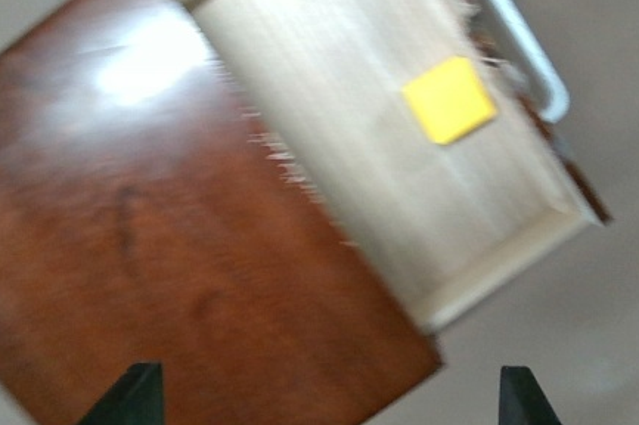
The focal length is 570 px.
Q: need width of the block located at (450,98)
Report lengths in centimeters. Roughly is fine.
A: 6 centimeters
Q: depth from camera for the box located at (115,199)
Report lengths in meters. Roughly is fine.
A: 0.37 meters
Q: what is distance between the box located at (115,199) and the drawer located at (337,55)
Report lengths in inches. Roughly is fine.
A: 8 inches
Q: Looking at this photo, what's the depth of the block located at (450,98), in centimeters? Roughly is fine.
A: 43 centimeters
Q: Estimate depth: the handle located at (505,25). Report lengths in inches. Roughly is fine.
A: 17 inches
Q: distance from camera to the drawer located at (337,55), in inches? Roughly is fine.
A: 18 inches
